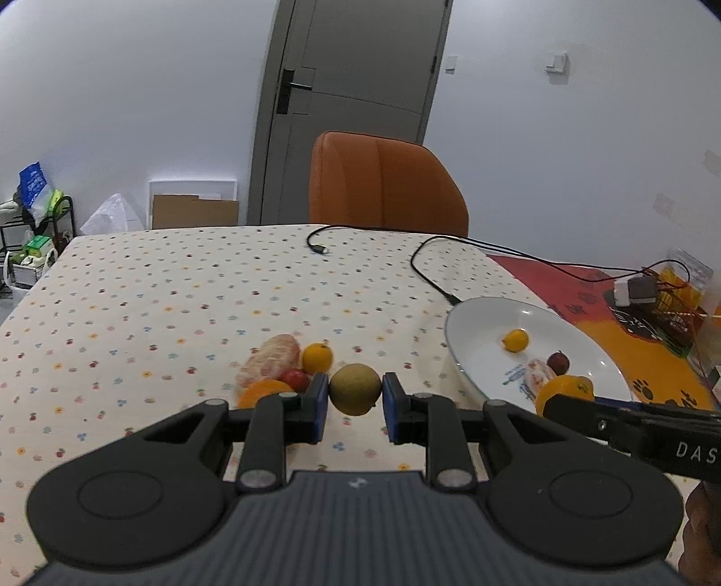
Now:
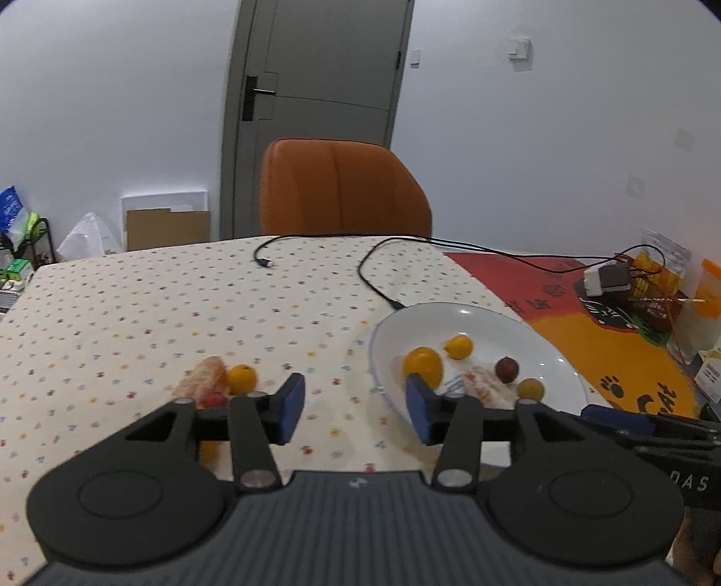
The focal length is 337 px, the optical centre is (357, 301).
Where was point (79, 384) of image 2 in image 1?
[129, 357]
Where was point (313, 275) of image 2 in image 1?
[369, 265]
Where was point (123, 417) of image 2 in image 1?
[182, 394]
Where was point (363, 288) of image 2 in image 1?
[419, 280]
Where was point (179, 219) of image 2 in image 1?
[207, 206]
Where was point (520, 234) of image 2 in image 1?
[549, 244]
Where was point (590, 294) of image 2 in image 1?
[619, 304]
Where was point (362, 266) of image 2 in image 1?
[414, 260]
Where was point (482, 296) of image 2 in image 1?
[527, 297]
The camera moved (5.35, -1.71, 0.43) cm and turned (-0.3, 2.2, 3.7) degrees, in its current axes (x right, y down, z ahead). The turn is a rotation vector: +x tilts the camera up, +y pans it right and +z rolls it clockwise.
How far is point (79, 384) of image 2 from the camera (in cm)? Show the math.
In image 1: (129, 357)
Lens distortion: too large to triangulate
Estimated depth ≈ 21.3 cm
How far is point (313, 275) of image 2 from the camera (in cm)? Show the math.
In image 1: (369, 265)
Lens distortion: small
With the camera's turn undone = (369, 265) rotated by (0.3, -2.2, -3.7) degrees = (354, 263)
Disparity in x = 354 - 313 = 41 px
Pixels from centre = 354 - 357 = -3 px
Depth = (focal length · move right - pixels from centre · move ahead) / disparity = (337 · 5.35 - (-3) · 0.43) / 41 = (1802.95 - (-1.29)) / 41 = 1804.24 / 41 = 44.0 cm
